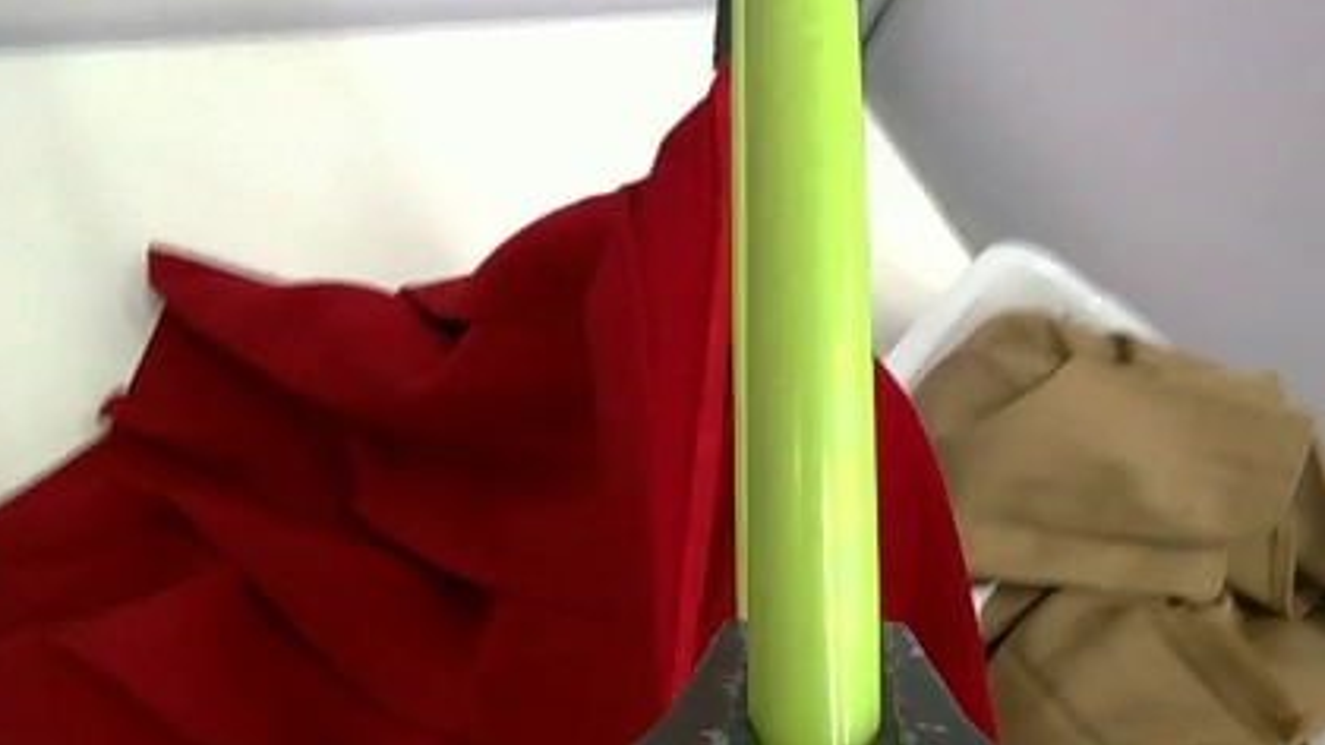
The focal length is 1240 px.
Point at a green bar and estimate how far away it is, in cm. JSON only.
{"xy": [799, 102], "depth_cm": 12.8}
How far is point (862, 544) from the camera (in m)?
0.118
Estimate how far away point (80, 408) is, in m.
0.487
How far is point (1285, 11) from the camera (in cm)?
66.4
